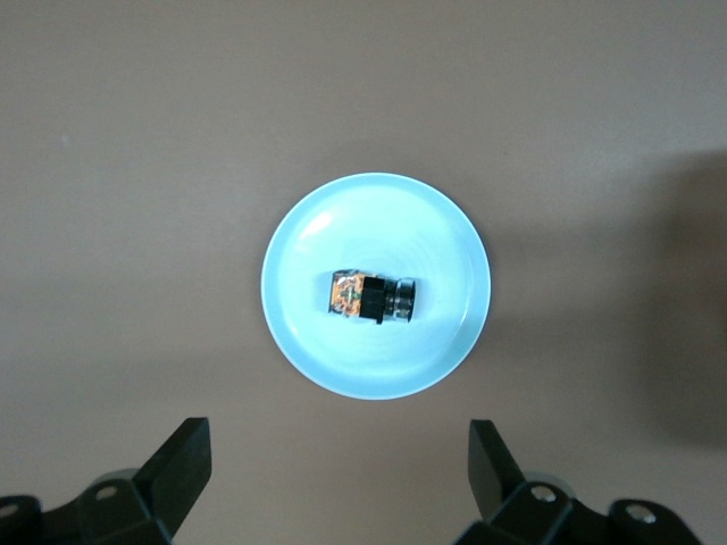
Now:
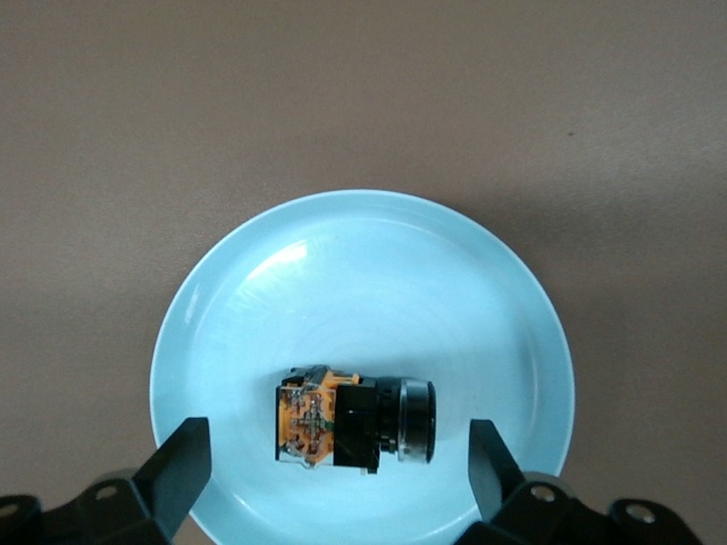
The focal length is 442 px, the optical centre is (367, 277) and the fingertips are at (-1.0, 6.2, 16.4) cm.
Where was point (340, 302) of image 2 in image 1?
[368, 235]
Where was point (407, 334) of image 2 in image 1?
[403, 255]
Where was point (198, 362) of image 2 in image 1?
[288, 262]
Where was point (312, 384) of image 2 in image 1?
[351, 274]
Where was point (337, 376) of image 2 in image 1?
[364, 274]
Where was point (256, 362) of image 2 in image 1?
[319, 265]
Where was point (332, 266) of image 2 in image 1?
[365, 215]
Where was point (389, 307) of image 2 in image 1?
[395, 239]
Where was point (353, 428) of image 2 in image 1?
[371, 299]
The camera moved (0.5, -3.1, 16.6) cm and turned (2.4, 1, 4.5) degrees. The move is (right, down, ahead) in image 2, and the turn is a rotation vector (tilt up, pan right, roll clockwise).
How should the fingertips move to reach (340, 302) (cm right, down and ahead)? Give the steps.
Match in image 1: (368, 235)
Lens distortion: small
With the camera's turn undone = (368, 235) rotated by (-2.4, -1, -4.5) degrees = (358, 254)
Shift in y = 254 − 302 = -48 px
Pixels from centre = 254 − 277 = -23 px
Depth = (focal length × move down − pixels from centre × move ahead) ÷ shift = (442 × (-3.1) − (-23) × 16.6) ÷ (-48) = (-1370.2 − (-381.8)) ÷ (-48) = -988.4 ÷ (-48) = 20.6 cm
Right of the camera = (x − centre x) × depth ÷ focal length = (340 − 367) × 20.6 ÷ 442 = -1.3 cm
Down from the camera = (y − centre y) × depth ÷ focal length = (302 − 277) × 20.6 ÷ 442 = 1.2 cm
Offset = (right, down, depth) − fingertips = (-1.3, 1.2, 20.6) − (-1.0, 6.2, 16.4) = (-0.3, -5.0, 4.2) cm
Would closing now pinch that exact spot? no
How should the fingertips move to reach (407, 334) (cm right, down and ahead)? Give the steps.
Match in image 1: (403, 255)
Lens distortion: small
With the camera's turn undone = (403, 255) rotated by (-2.4, -1, -4.5) degrees = (394, 271)
Shift in y = 271 − 334 = -63 px
Pixels from centre = 271 − 277 = -6 px
Depth = (focal length × move down − pixels from centre × move ahead) ÷ shift = (442 × (-3.1) − (-6) × 16.6) ÷ (-63) = (-1370.2 − (-99.6)) ÷ (-63) = -1270.6 ÷ (-63) = 20.2 cm
Right of the camera = (x − centre x) × depth ÷ focal length = (407 − 367) × 20.2 ÷ 442 = 1.8 cm
Down from the camera = (y − centre y) × depth ÷ focal length = (334 − 277) × 20.2 ÷ 442 = 2.6 cm
Offset = (right, down, depth) − fingertips = (1.8, 2.6, 20.2) − (-1.0, 6.2, 16.4) = (2.8, -3.6, 3.8) cm
Would closing now pinch that exact spot? no
